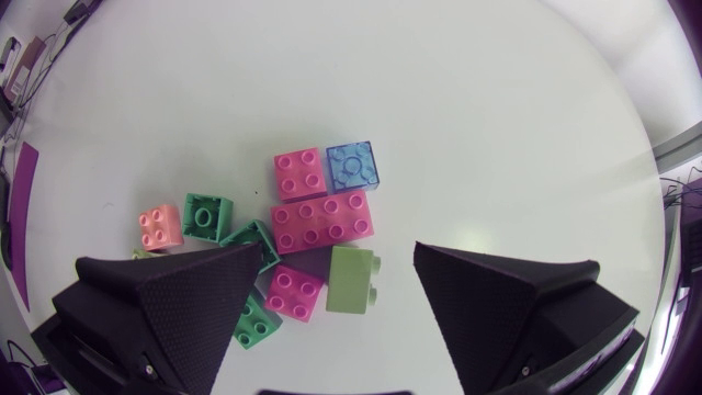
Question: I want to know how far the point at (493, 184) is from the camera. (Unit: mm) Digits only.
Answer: 184

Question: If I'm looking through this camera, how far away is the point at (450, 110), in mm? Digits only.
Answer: 199

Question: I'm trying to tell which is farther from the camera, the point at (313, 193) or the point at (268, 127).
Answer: point at (268, 127)

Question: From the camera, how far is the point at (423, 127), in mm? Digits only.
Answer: 194

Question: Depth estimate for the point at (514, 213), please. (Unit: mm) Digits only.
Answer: 178

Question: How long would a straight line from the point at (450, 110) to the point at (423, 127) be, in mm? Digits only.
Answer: 34

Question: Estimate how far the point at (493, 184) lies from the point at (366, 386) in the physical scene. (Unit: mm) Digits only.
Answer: 193

